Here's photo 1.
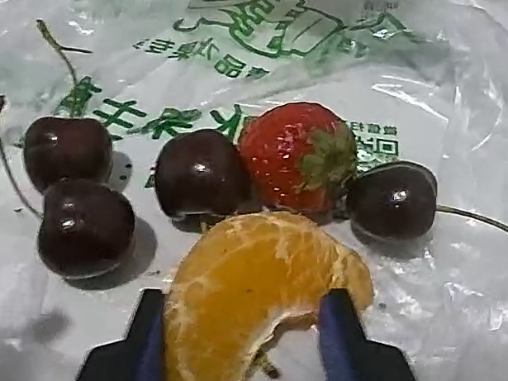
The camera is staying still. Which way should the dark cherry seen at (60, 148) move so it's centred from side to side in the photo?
right

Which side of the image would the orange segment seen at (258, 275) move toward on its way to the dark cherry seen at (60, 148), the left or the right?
left

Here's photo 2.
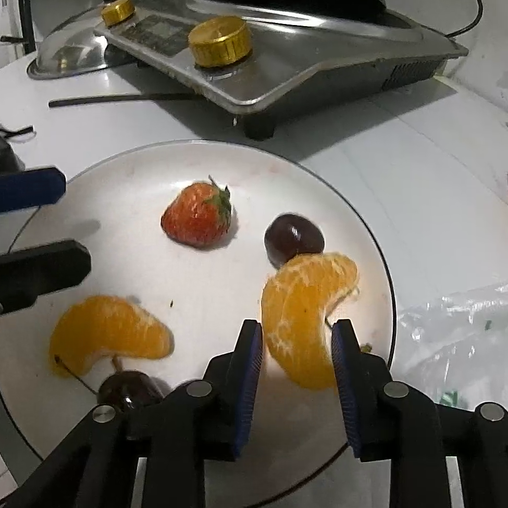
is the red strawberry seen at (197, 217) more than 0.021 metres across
yes

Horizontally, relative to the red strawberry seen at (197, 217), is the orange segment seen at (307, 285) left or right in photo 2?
right

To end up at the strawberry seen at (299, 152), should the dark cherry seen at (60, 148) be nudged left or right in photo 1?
right

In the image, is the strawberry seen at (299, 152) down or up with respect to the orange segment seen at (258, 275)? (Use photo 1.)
up

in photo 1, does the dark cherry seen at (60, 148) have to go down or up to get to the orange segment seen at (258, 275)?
down

